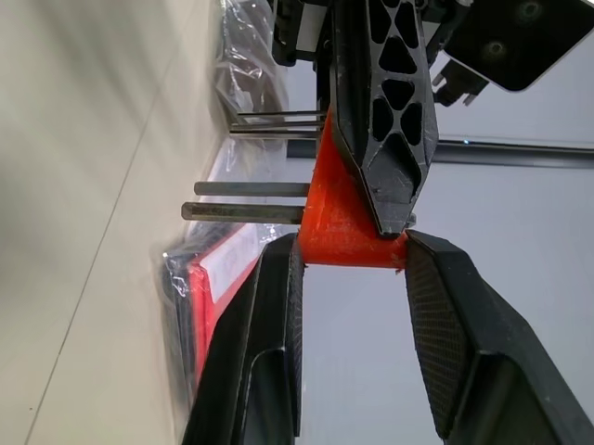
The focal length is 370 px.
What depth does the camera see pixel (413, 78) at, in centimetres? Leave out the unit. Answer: 10.0
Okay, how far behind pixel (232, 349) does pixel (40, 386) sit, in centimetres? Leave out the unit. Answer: 18.1
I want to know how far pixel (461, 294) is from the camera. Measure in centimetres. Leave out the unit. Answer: 6.7
